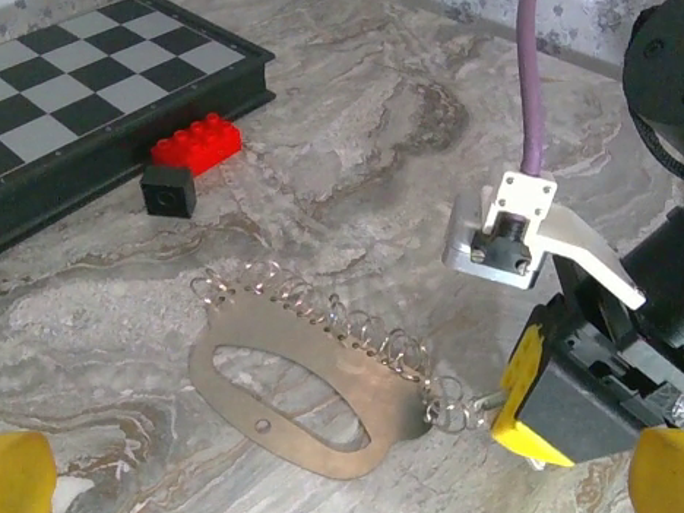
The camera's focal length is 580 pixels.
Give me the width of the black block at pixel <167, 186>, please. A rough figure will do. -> 35 mm.
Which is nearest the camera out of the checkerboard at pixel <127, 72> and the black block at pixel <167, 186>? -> The black block.
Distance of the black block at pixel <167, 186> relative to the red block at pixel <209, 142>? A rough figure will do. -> 66 mm.
